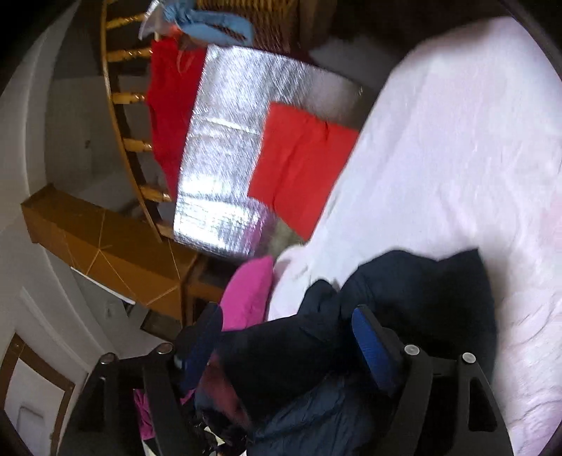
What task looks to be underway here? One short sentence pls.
The gripper seems to be handling dark clothing or fabric on a white surface.
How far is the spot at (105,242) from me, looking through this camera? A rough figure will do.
About 92 centimeters
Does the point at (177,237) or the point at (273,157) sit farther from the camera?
The point at (177,237)
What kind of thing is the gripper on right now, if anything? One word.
Fabric
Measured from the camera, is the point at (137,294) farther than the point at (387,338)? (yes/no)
Yes
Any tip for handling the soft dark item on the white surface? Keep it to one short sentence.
Pinch a raised fold and lift slowly so it doesn't snag or slip.
